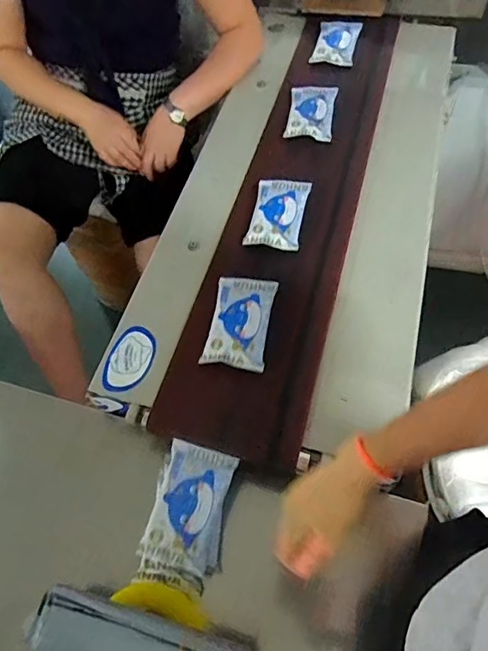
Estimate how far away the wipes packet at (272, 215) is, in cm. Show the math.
Edge pixels: (284, 179), (269, 247)
True size ≈ 11.3 cm
Size in pixels = √((284 - 269)² + (247 - 179)²) = 70 px
Focal length ≈ 480 px
Depth = focal length × true size / size in pixels = 480 × 11.3 / 70 = 77.5 cm
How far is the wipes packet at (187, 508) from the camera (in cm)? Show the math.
Edge pixels: (201, 446), (173, 568)
True size ≈ 15.3 cm
Size in pixels = √((201 - 173)² + (568 - 446)²) = 125 px
Depth = focal length × true size / size in pixels = 480 × 15.3 / 125 = 58.8 cm
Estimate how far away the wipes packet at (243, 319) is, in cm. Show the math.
Edge pixels: (247, 278), (231, 367)
True size ≈ 12.7 cm
Size in pixels = √((247 - 231)² + (367 - 278)²) = 90 px
Depth = focal length × true size / size in pixels = 480 × 12.7 / 90 = 67.7 cm
